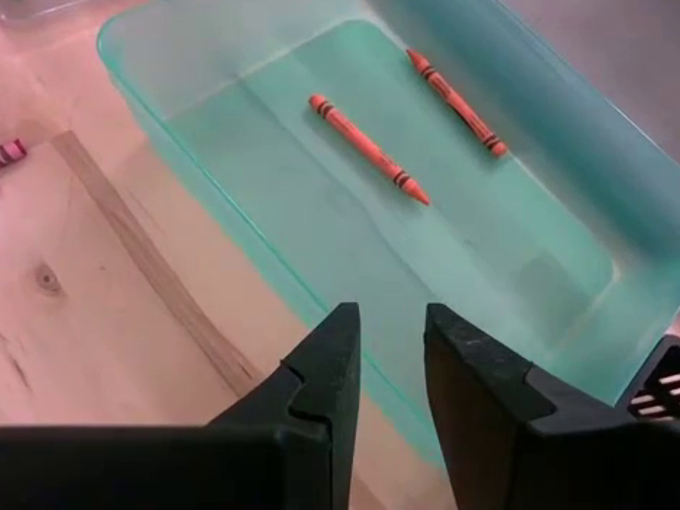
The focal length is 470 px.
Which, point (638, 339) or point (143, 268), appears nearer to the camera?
point (638, 339)

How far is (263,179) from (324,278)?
0.06 m

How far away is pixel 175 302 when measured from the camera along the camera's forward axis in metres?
0.23

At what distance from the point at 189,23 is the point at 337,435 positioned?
292 millimetres

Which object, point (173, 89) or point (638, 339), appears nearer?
point (638, 339)

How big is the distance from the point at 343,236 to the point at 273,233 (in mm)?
37

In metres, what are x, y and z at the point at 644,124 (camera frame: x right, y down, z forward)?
(1.008, -0.432, 1.508)

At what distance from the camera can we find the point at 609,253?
0.28 m

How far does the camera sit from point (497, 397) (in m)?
0.07

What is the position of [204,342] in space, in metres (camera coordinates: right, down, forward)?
(-0.063, 0.041, 0.224)

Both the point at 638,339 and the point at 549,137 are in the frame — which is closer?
the point at 638,339

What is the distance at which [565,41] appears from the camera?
1582 millimetres

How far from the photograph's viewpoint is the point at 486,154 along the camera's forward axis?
0.946 ft

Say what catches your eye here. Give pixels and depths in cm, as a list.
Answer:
- teal tray (650, 182): 24.0 cm

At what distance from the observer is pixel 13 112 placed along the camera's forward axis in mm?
248

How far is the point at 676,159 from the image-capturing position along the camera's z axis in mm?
1479

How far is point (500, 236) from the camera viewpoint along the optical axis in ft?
0.89

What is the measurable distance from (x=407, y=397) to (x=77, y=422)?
146 millimetres
